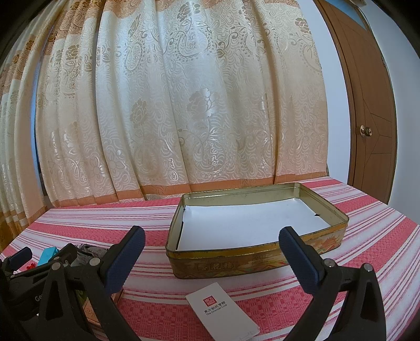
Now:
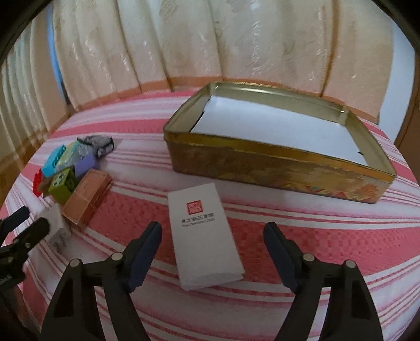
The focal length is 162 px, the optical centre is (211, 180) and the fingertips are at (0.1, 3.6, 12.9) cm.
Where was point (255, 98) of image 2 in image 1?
[223, 201]
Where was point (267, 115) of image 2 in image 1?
[235, 214]
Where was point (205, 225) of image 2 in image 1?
[222, 310]
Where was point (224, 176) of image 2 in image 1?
[218, 274]
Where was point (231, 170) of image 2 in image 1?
[224, 270]
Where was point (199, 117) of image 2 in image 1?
[181, 228]
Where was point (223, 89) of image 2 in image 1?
[195, 199]
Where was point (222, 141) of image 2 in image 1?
[215, 253]
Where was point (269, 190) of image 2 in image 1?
[255, 274]
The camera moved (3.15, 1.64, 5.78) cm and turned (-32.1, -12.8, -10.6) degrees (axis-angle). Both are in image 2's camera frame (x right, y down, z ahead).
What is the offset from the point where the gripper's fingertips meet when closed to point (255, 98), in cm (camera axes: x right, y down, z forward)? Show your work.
Same point in image 1: (223, 201)
Lens distortion: too large to triangulate
Depth by eye ≈ 27.6 cm
Right of the camera ≈ 8.5 cm
Down from the camera ≈ -15.9 cm
Offset = (right, down, depth) − fingertips = (8.5, -15.9, 27.6) − (0.1, 3.6, 12.9) = (8.4, -19.5, 14.7) cm
Between the fingers? no
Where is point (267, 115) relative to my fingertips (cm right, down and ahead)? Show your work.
Same point in image 1: (235, 214)
Lens distortion: too large to triangulate
Depth by eye ≈ 25.6 cm
Right of the camera ≈ 9.7 cm
Down from the camera ≈ -11.4 cm
Offset = (right, down, depth) − fingertips = (9.7, -11.4, 25.6) − (0.1, 3.6, 12.9) = (9.6, -15.0, 12.7) cm
Between the fingers? no
